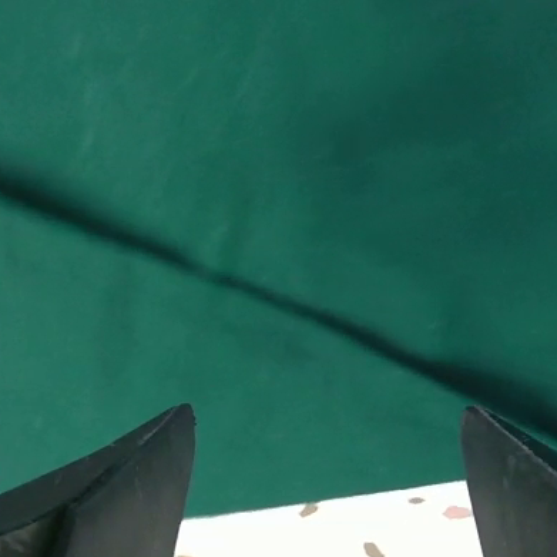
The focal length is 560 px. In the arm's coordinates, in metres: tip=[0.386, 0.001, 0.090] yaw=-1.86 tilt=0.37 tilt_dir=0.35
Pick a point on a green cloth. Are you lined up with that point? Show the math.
Green cloth: at (328, 224)
Going straight down, the gripper lands at: (375, 284)
Gap right in the picture ≈ -0.018 m
Gap up in the picture ≈ 0.023 m
Picture right, in the arm's axes = (cos(yaw), sin(yaw)) = (cos(-1.86), sin(-1.86)) = (-0.285, -0.958)
Picture up, in the arm's axes = (-sin(yaw), cos(yaw)) = (0.958, -0.285)
Move = gap right × picture right + gap up × picture up = -0.018 × (-0.285, -0.958) + 0.023 × (0.958, -0.285) = (0.027, 0.011) m
Target = tip + move = (0.386, 0.001) + (0.027, 0.011) = (0.413, 0.012) m
Distance to move = √(0.027² + 0.011²) = 0.029 m
Lined up (within 0.02 m)? 0.029 ≥ 0.02, so no
